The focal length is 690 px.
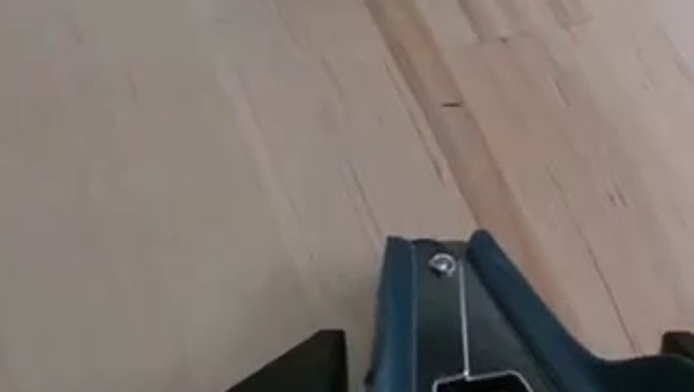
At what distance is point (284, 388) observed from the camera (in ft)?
0.28

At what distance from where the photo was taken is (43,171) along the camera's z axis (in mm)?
119

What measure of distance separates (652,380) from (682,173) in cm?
6.5

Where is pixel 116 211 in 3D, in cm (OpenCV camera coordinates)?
(-3.7, 0.3, 11.7)

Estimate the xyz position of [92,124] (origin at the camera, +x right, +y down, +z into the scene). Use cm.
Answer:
(-4.2, -1.2, 12.4)

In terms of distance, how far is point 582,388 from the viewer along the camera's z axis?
75 mm

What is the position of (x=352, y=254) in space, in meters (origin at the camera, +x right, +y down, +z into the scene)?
(0.001, 0.010, 0.117)

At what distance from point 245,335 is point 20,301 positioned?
3.3 centimetres

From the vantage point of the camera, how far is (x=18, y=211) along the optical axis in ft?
0.38

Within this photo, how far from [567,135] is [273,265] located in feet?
0.20

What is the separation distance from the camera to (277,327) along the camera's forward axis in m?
0.11

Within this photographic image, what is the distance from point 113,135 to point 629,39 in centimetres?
10.2

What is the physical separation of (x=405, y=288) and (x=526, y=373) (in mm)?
18

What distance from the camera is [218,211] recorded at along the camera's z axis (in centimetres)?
11.9

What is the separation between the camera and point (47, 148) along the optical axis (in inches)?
4.76

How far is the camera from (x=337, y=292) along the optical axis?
0.374 ft

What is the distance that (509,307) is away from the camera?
8.0cm
